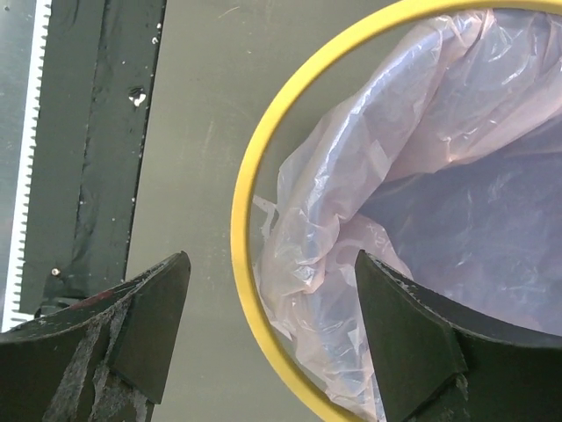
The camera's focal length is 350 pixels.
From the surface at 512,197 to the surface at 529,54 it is 155 mm.
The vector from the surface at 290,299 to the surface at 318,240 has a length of 33 mm.
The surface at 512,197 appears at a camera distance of 294 mm.
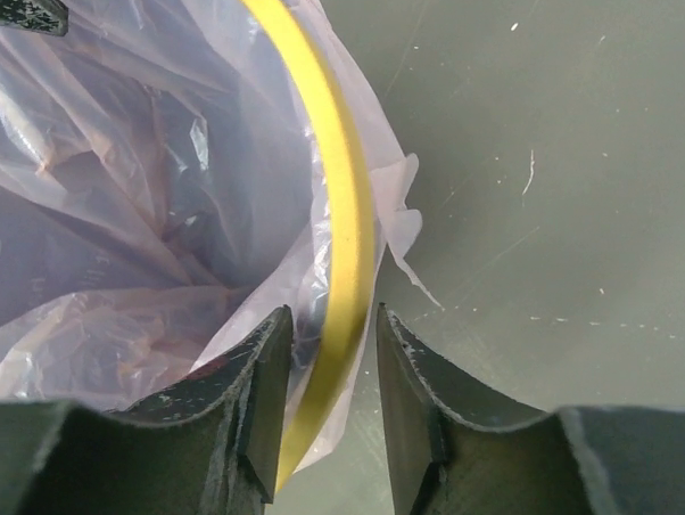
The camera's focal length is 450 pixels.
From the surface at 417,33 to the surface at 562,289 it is 272 mm.
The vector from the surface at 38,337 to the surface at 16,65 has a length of 134 mm.
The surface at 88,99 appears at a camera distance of 236 mm.
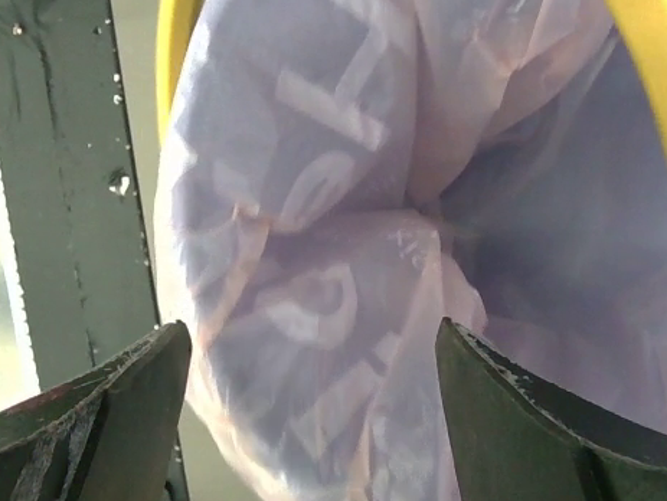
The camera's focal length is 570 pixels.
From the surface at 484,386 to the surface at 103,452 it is 69 mm.
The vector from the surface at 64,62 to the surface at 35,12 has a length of 47 mm.
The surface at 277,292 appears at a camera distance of 174 mm.
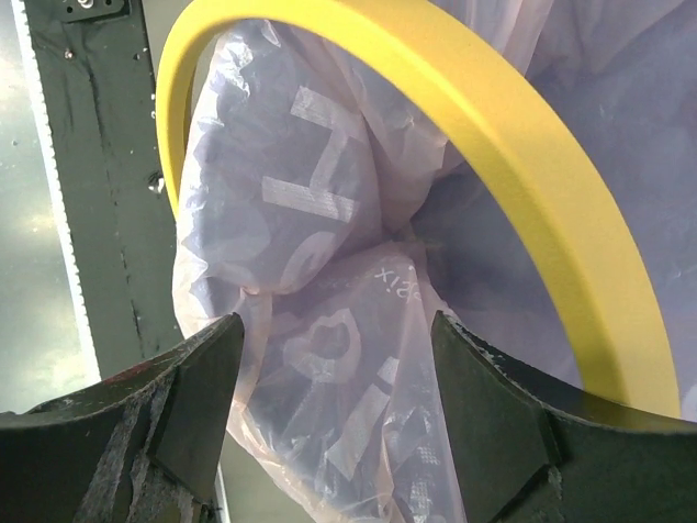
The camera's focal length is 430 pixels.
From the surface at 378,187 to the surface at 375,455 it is 116 mm.
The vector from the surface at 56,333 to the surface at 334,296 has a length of 417 mm.
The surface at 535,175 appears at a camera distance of 79 mm.
